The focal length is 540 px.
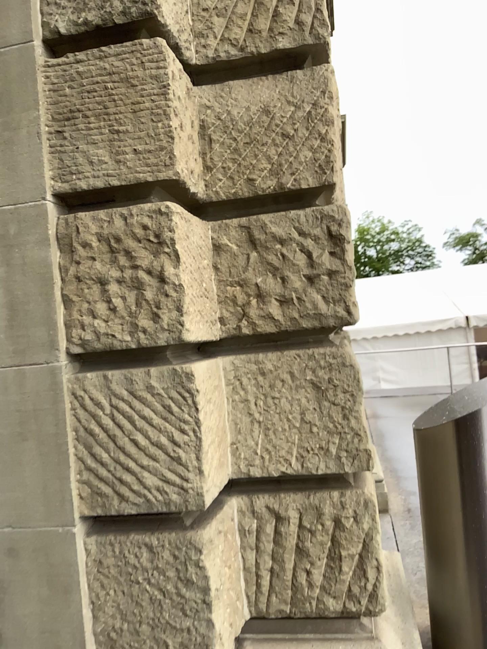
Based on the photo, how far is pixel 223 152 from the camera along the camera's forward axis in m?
1.99

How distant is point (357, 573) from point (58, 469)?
1075 millimetres

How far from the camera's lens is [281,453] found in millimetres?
1954

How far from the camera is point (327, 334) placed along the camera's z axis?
196 cm

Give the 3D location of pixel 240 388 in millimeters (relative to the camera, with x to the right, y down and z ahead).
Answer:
(-13, 239, 1986)

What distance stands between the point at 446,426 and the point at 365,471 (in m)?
0.43

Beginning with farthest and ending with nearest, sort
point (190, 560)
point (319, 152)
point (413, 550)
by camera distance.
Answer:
point (413, 550)
point (319, 152)
point (190, 560)

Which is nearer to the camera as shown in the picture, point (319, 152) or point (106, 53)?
point (106, 53)

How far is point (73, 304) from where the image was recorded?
1712mm

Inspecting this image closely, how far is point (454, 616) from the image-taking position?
2.09m

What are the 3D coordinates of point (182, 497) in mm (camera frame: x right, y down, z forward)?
(-186, 526, 1637)

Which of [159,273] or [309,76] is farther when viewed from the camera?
[309,76]

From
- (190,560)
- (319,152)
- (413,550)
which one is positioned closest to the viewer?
(190,560)

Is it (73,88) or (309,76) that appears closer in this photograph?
(73,88)

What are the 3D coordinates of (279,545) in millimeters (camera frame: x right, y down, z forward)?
(123, 795, 1939)

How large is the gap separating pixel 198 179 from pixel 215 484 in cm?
104

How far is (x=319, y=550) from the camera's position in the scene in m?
1.91

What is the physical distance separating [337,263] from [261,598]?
123 cm

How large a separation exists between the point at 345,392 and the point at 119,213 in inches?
38.4

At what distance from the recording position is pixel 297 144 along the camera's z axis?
6.34ft

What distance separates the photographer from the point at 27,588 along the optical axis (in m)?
1.71

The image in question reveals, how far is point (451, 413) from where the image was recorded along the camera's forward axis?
213 cm

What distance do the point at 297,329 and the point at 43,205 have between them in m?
0.94
